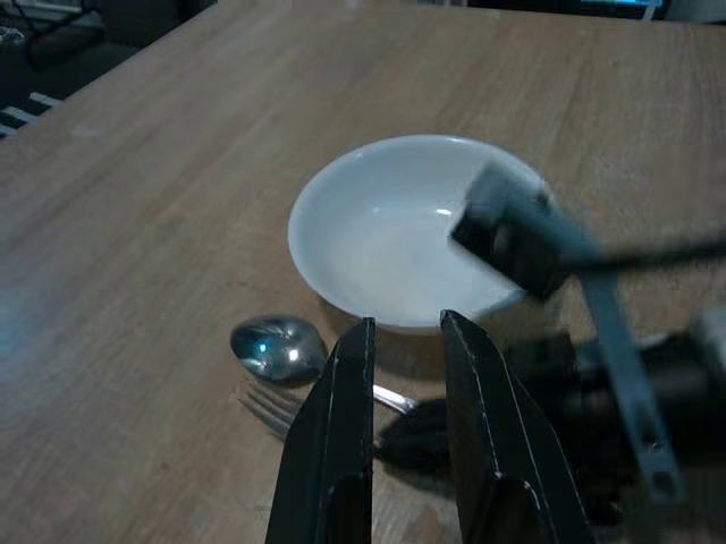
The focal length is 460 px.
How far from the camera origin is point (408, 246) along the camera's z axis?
30.8 cm

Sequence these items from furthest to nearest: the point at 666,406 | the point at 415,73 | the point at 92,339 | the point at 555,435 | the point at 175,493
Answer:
the point at 415,73
the point at 92,339
the point at 175,493
the point at 666,406
the point at 555,435

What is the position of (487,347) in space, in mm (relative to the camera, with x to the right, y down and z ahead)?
(23, 15, 87)

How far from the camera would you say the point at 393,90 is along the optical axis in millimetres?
461

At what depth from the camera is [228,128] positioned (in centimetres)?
44.1

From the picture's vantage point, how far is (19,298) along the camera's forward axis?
31.4cm

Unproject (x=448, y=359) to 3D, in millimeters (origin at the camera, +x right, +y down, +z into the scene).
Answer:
(17, 19, 97)

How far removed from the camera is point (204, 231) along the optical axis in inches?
13.68

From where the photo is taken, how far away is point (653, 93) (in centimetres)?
41.1

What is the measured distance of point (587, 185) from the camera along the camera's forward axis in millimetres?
340

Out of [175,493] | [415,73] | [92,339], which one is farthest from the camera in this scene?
[415,73]

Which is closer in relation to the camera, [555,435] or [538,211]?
[555,435]

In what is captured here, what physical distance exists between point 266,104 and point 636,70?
363 mm

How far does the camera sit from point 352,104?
449 millimetres

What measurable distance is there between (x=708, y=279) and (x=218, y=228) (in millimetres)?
331

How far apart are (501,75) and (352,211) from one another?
0.261 metres

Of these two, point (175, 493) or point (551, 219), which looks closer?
point (551, 219)

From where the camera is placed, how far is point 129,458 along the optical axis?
236 millimetres

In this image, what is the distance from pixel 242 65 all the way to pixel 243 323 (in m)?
0.367

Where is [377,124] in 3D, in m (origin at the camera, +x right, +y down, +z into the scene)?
(0.011, -0.134, 0.424)

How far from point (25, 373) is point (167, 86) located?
35.3 centimetres

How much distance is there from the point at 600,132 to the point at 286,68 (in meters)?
0.330

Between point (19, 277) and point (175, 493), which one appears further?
point (19, 277)
